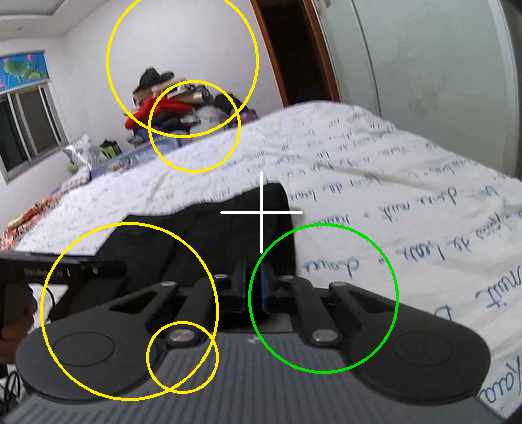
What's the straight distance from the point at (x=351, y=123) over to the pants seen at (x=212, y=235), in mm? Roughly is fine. 349
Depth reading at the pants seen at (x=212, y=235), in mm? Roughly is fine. 236
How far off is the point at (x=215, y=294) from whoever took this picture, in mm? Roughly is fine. 85
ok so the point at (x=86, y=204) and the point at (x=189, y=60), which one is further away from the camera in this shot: point at (x=189, y=60)
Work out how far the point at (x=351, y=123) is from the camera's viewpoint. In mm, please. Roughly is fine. 423
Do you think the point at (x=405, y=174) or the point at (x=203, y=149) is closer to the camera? point at (x=405, y=174)
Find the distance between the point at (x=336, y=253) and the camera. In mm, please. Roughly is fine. 190
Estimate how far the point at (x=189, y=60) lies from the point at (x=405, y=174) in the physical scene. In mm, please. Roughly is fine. 2852
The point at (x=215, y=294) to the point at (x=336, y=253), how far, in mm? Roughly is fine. 132
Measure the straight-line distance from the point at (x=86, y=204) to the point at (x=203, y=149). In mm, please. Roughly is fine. 433
